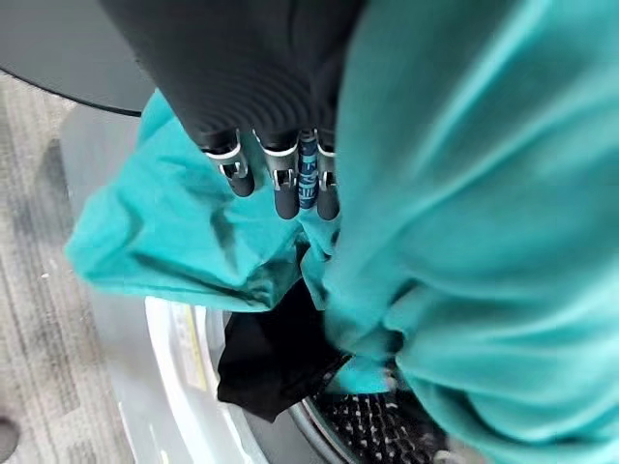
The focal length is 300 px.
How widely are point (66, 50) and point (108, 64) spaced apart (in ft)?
0.066

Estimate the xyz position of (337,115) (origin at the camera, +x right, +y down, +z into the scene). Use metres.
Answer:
(0.005, -0.034, 0.078)

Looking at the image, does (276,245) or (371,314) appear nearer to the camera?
(371,314)

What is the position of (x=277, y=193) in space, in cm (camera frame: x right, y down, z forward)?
(-1.7, -2.4, 12.9)

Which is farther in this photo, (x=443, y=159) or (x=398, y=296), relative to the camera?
(x=398, y=296)

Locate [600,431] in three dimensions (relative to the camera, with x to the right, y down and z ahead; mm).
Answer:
(69, 45, 73)

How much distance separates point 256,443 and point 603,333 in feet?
0.857

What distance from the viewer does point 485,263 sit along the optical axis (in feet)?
0.226

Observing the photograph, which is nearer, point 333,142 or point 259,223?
point 333,142

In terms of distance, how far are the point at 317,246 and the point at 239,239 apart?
0.054m

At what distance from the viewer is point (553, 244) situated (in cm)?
5.8

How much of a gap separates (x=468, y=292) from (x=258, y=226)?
127 millimetres

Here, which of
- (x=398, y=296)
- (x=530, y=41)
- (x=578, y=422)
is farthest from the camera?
(x=398, y=296)

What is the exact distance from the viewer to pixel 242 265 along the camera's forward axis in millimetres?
185

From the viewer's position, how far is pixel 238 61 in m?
0.064

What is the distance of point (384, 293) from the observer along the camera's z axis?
0.108 meters

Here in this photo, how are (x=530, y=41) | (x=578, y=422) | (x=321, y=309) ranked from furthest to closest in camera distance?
(x=321, y=309) → (x=578, y=422) → (x=530, y=41)

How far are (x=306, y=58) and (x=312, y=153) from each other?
0.168 feet

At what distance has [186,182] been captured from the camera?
0.554ft

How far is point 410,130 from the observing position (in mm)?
63

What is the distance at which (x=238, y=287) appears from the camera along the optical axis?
0.632 feet

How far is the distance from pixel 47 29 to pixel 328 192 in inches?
6.26

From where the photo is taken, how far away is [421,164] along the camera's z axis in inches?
2.58
